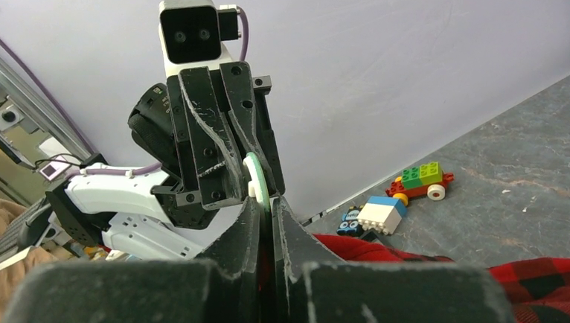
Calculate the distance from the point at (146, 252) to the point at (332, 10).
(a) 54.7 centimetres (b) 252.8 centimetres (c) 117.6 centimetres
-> a
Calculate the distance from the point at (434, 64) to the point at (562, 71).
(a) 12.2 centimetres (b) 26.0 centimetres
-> b
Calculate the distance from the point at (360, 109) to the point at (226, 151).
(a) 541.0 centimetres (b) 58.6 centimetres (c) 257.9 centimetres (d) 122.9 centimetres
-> b
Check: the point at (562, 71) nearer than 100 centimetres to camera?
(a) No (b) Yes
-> b
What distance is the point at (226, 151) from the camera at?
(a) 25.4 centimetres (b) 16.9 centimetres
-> b
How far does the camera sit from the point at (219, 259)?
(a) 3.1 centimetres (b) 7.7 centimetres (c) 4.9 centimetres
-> b
